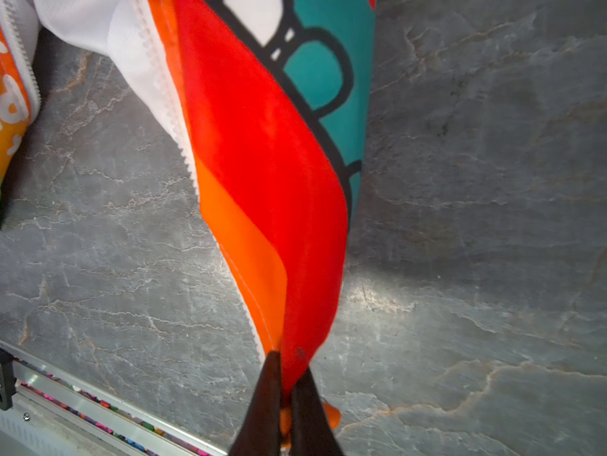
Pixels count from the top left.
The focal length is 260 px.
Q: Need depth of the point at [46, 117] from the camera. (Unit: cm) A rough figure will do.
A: 19 cm
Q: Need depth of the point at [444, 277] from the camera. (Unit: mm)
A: 143 mm
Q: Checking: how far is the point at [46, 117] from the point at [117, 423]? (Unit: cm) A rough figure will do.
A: 27 cm
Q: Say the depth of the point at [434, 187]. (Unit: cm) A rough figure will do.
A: 14 cm
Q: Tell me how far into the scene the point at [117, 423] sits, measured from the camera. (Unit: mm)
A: 243 mm
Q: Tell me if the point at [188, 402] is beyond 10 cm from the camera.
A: yes
